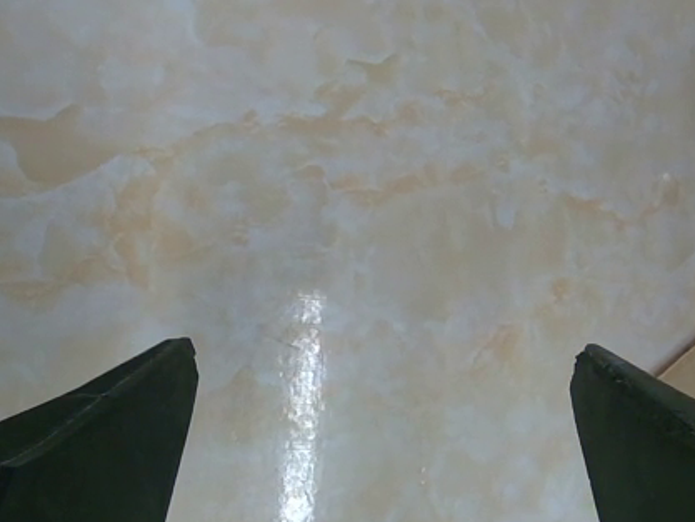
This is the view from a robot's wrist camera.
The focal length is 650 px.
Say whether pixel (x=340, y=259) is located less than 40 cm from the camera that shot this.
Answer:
Yep.
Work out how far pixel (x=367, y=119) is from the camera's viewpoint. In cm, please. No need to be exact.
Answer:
31 cm.
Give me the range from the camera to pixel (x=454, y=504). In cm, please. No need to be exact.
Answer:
32 cm.
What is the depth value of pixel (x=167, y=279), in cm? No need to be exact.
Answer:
27 cm.
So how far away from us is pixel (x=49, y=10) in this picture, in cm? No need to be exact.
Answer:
25 cm.
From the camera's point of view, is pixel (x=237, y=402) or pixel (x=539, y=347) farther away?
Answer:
Pixel (x=539, y=347).
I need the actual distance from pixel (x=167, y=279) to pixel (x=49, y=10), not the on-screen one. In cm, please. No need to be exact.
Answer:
11 cm.
